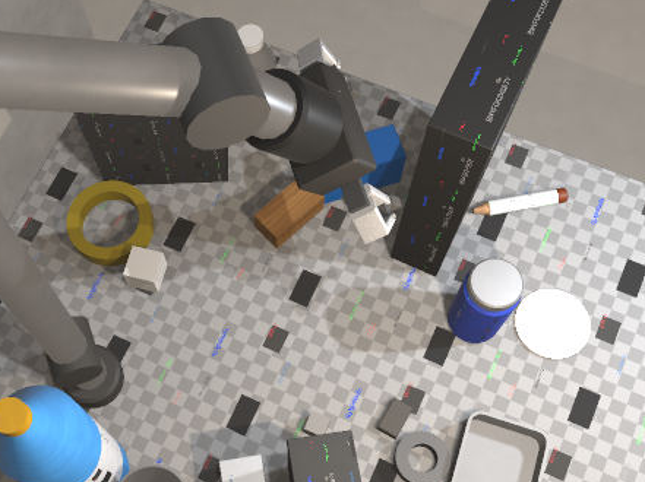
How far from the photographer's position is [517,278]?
0.935 m

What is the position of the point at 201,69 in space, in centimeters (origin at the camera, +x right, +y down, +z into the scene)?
(-7.0, -9.9, 50.6)

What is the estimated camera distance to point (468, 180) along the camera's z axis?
843mm

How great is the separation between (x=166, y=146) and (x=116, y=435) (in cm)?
34.3

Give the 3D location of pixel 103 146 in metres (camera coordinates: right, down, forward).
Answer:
(-0.257, -0.111, 1.010)

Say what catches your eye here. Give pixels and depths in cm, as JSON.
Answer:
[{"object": "marker", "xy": [522, 202], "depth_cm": 109.2}, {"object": "block", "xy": [287, 213], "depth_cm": 105.7}, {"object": "jar", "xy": [484, 300], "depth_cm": 92.4}]

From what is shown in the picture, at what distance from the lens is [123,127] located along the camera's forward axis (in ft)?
3.197

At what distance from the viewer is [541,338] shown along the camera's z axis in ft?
3.410

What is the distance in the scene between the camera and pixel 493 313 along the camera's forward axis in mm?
938

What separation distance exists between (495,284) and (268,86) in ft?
1.494

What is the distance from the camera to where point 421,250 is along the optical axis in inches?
40.18

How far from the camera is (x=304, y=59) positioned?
709 mm

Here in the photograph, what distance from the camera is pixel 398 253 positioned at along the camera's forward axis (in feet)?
3.464
